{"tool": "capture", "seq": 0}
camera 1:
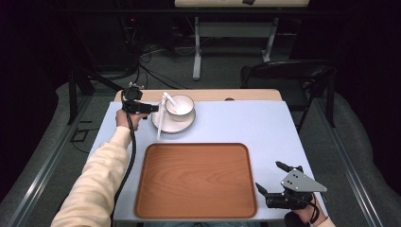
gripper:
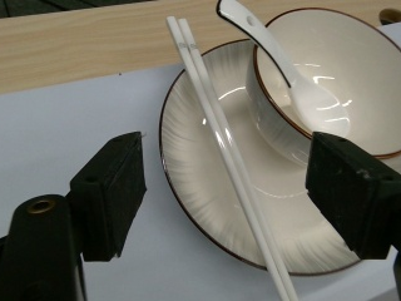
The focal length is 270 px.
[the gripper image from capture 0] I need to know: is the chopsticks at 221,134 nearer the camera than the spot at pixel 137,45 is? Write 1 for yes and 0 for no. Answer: 1
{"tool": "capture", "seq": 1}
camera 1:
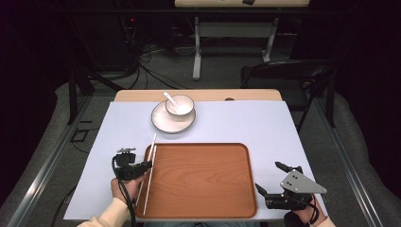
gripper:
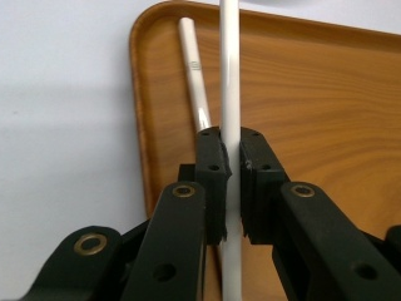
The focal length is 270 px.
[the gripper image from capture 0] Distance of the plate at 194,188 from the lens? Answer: 18.6cm
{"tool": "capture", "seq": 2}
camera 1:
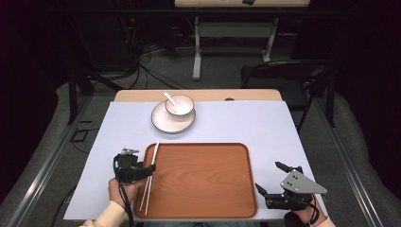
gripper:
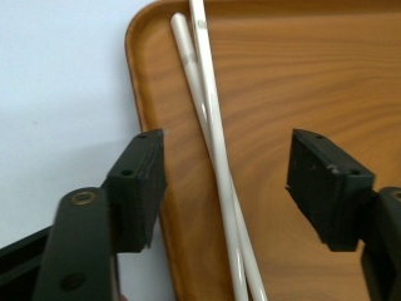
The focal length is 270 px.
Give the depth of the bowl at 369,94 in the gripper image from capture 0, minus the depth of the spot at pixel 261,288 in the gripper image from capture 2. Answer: 7.2cm
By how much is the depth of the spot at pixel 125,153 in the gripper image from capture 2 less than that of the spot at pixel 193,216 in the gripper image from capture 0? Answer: 8.0cm
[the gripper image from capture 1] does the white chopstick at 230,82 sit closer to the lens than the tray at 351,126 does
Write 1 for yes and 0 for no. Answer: 1
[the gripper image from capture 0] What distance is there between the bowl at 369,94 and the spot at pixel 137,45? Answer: 21.1cm
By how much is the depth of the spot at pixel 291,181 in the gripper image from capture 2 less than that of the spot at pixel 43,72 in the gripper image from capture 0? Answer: 14.9cm
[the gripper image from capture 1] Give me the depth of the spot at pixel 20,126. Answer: 10.9cm
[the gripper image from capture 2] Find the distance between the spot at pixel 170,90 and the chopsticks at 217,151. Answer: 4.1cm
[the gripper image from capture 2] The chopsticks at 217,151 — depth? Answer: 12.9cm
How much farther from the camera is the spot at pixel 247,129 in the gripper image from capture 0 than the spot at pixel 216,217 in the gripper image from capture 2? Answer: 9.0cm
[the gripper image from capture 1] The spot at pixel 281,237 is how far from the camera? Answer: 7.5cm
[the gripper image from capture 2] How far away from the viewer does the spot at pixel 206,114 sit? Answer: 13.7cm
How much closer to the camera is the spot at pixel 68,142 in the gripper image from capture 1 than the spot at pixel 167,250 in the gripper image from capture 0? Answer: 6.5cm
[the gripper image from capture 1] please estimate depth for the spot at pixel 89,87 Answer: 12.4cm
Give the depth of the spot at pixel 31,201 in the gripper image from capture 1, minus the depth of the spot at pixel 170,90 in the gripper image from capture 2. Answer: -3.9cm
